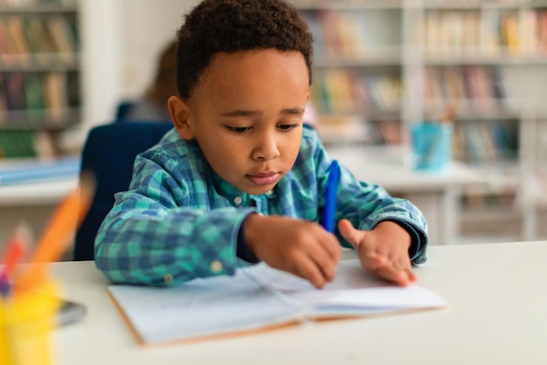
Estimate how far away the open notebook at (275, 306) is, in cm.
72.3
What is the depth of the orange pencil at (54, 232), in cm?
44.0
